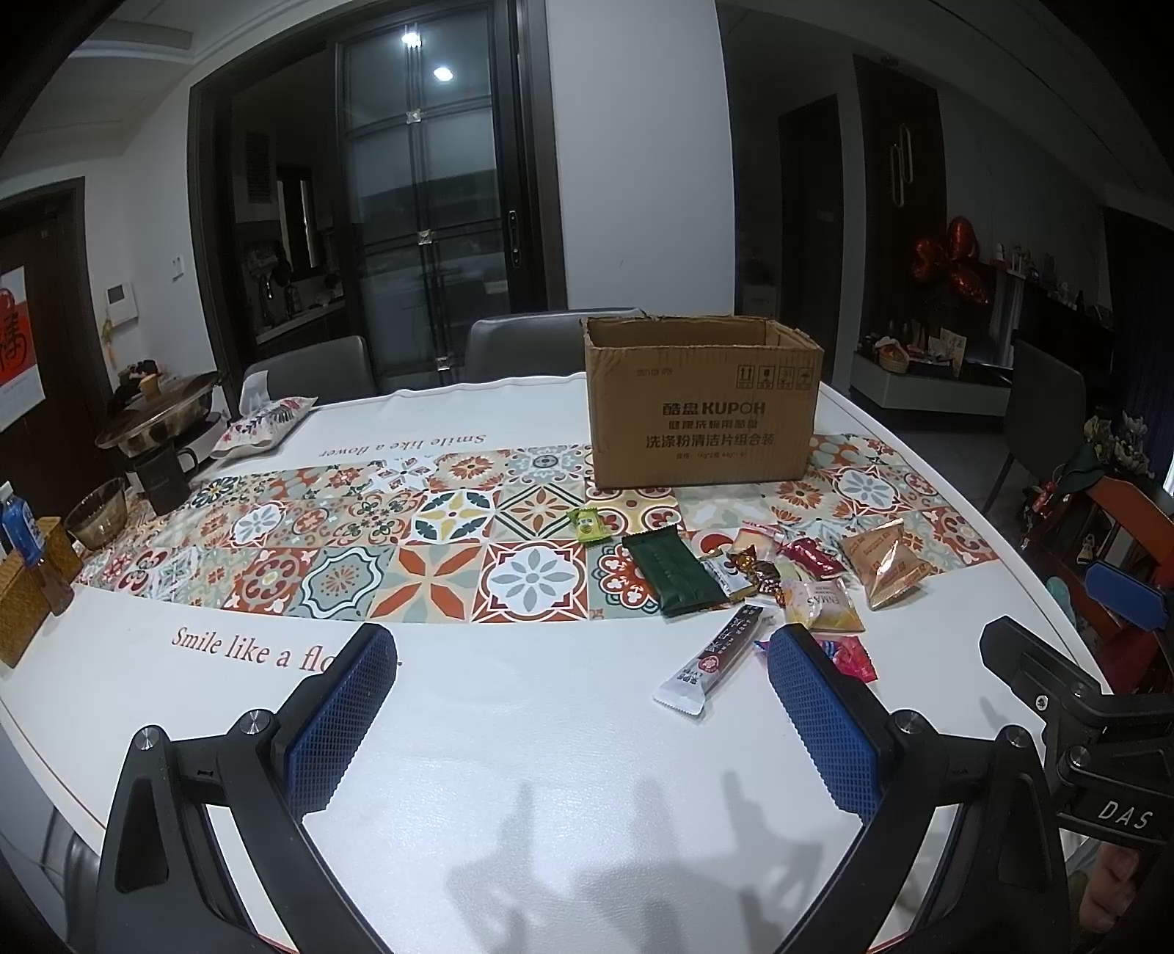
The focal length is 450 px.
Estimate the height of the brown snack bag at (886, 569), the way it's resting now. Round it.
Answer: about 0.04 m
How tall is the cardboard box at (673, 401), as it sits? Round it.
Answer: about 0.15 m
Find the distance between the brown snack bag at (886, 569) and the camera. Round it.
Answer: about 0.29 m
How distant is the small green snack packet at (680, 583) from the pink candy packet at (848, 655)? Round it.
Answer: about 0.14 m
